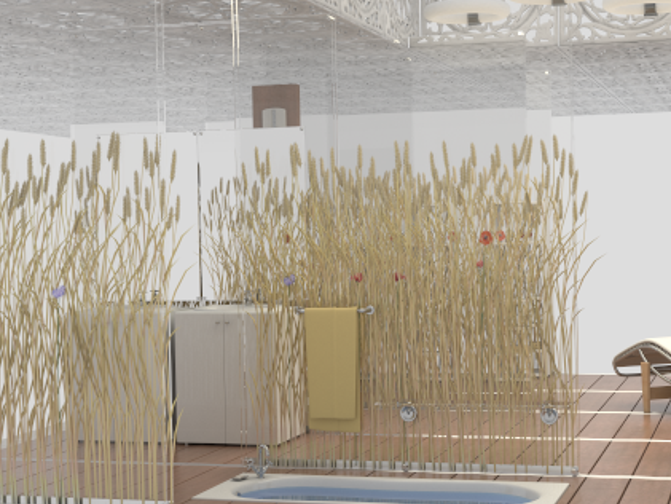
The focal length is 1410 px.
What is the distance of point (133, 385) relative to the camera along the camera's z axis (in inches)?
253

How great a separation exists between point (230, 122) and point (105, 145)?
2.54 meters

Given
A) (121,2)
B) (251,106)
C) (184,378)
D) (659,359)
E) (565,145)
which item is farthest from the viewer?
(659,359)

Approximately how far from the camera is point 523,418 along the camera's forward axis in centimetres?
718

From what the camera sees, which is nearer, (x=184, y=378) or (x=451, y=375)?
(x=451, y=375)

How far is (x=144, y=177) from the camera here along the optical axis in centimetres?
640

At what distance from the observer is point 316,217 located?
748cm

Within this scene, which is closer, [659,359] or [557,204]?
[557,204]

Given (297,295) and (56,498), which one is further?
(297,295)

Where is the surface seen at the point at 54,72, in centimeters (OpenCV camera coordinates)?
(-129, -83, 652)

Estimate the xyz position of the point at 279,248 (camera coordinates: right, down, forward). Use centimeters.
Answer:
(-30, -2, 754)

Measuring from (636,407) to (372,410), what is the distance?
3062 mm

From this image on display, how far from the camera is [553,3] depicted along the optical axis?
710 cm

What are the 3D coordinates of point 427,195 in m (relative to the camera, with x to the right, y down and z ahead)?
(0.48, -0.29, 7.30)

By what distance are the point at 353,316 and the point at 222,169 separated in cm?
199

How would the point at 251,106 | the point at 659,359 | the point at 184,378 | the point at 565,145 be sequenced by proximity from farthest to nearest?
the point at 659,359
the point at 184,378
the point at 251,106
the point at 565,145

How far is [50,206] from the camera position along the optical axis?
6.54 meters

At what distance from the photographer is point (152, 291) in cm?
640

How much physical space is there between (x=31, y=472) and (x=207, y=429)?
1941 millimetres

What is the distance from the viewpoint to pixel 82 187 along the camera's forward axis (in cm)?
649

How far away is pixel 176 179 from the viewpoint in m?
9.03

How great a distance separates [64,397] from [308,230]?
1.66m

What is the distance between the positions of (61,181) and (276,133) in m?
1.42
